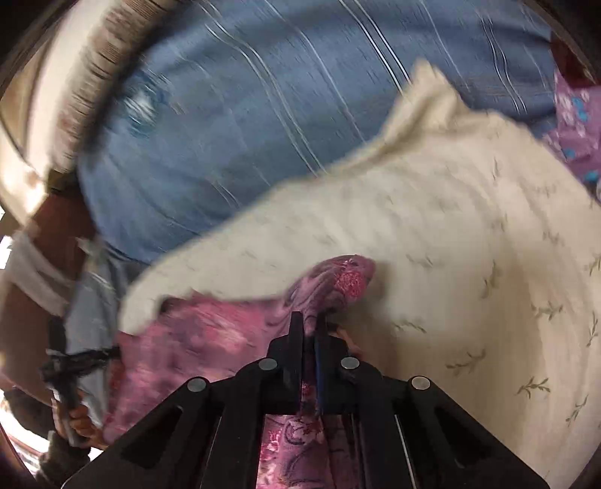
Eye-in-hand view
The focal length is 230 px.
- Taking depth into account, what's the distance between the spot at (x=234, y=160) and the cream sheet at pixel (x=470, y=263)? Tell me briefly.
- I get 32.2 cm.
- closest to cam between the spot at (x=398, y=152) and the spot at (x=334, y=288)? Tell me briefly.
- Closer: the spot at (x=334, y=288)
- quick check: the spot at (x=391, y=368) or the spot at (x=280, y=219) closer to cam? Tell me briefly.
- Pretty sure it's the spot at (x=391, y=368).
- So how far away from us is the cream sheet at pixel (x=470, y=263) in this picture? Tell me briefly.
- That's 12.8 cm.
- Estimate the true distance between the spot at (x=381, y=105) and the spot at (x=334, y=288). Tell me briefly.
- Close to 22.2 cm.
- is the spot at (x=426, y=332) closer than 20 cm to the camera
- Yes.
- Checking: how far is the spot at (x=234, y=160) from my camera right now? Tell me briefly.
- Maybe 31.4 cm.
- Could you estimate how far the spot at (x=381, y=105) is from the camera? Tell me briefly.
- I'd estimate 21.7 cm.
